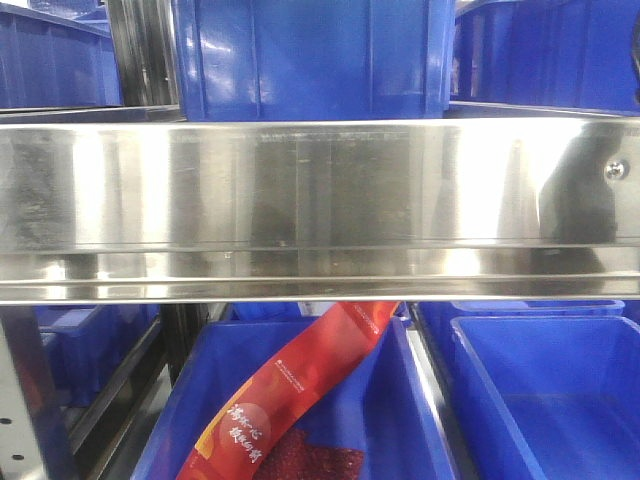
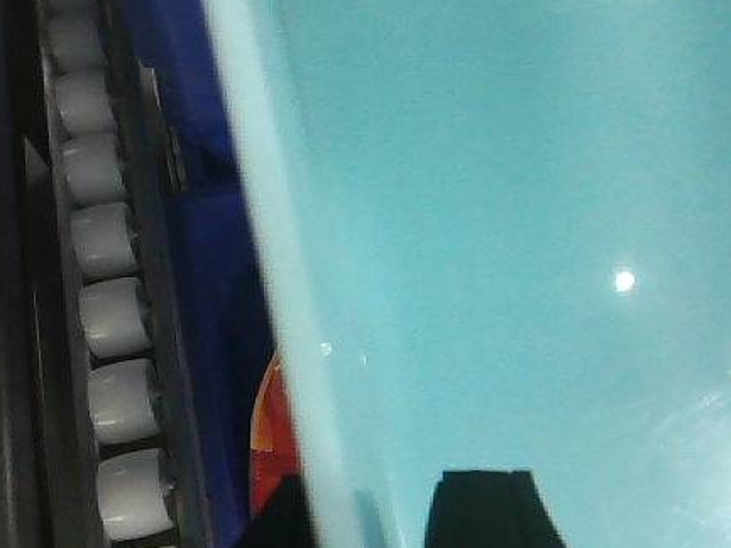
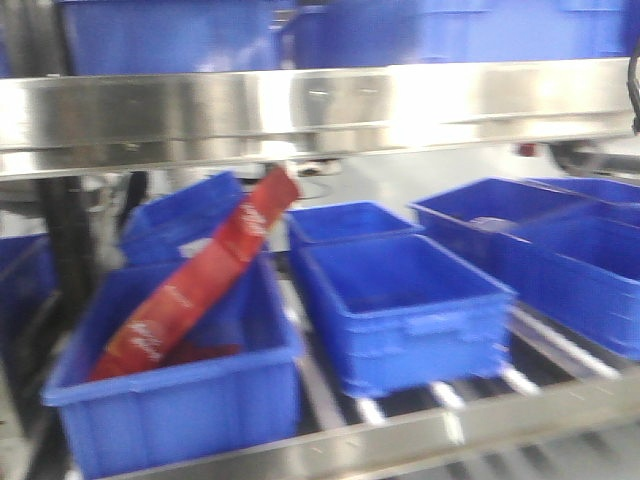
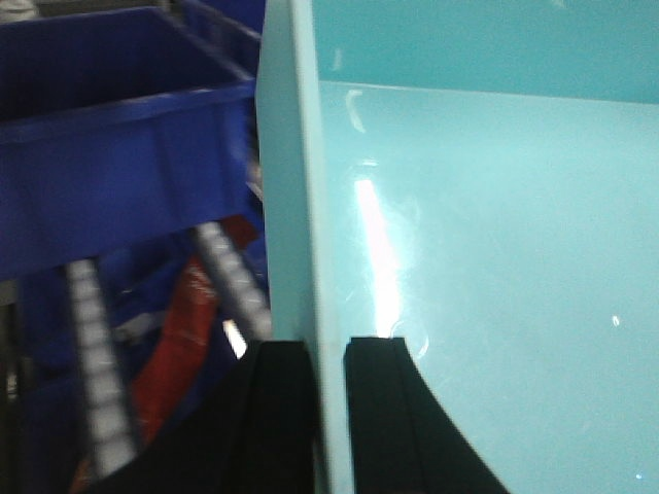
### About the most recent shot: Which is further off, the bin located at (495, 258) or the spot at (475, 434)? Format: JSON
{"value": "bin located at (495, 258)"}

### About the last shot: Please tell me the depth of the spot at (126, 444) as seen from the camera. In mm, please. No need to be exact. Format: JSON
{"value_mm": 407}

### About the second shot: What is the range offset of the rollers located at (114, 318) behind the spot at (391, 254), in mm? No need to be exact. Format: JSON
{"value_mm": 150}

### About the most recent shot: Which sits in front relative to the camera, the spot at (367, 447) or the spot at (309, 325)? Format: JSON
{"value": "spot at (367, 447)"}

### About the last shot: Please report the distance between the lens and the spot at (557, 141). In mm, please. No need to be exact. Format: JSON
{"value_mm": 256}

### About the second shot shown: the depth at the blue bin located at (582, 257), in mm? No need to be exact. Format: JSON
{"value_mm": 189}

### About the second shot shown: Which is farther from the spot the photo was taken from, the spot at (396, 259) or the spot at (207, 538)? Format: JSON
{"value": "spot at (207, 538)"}

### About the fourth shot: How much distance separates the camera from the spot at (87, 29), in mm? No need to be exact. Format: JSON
{"value_mm": 829}

